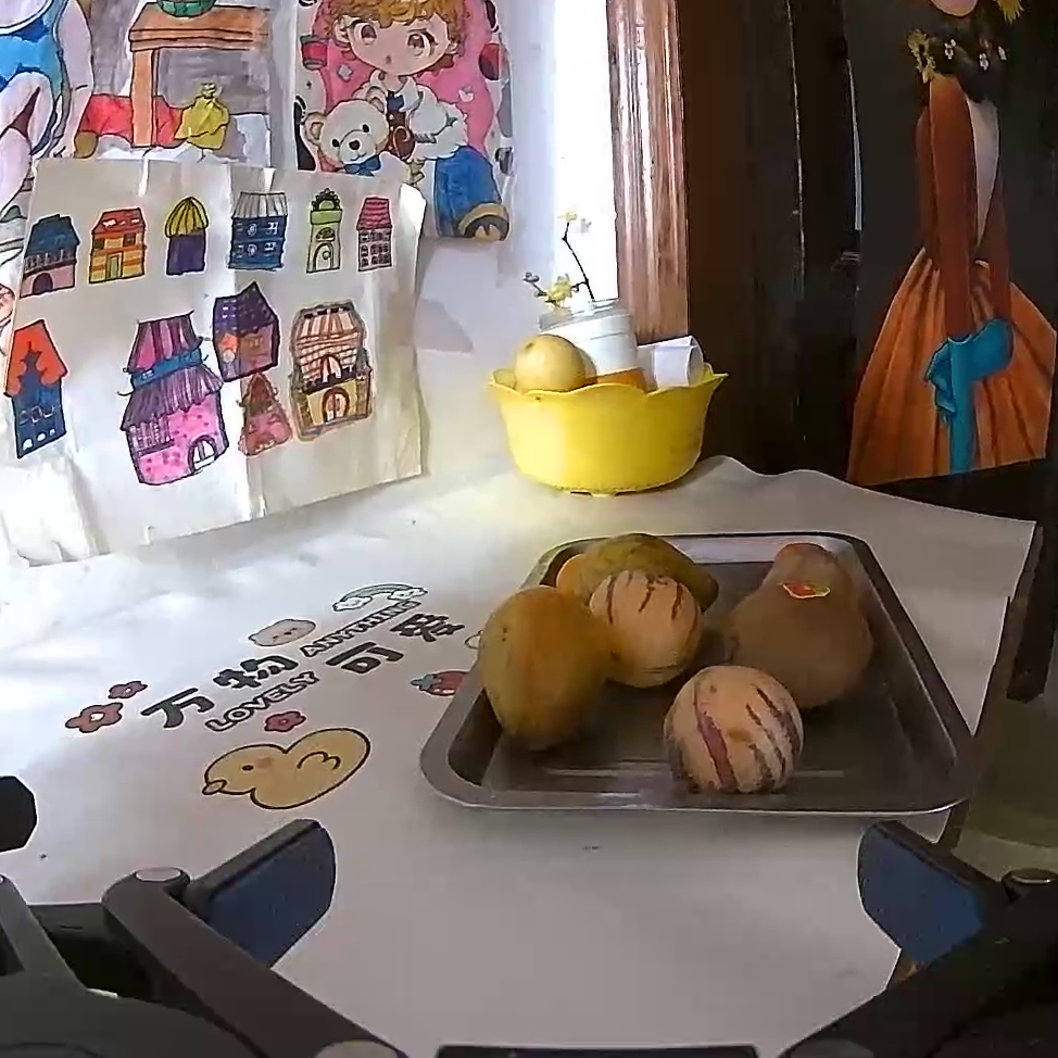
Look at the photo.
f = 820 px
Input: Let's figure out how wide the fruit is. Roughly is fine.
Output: 5 centimetres.
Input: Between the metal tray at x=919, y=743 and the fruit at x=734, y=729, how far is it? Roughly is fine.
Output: 9 centimetres.
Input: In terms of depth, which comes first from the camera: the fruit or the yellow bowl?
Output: The fruit.
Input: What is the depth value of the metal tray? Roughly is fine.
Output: 29 centimetres.
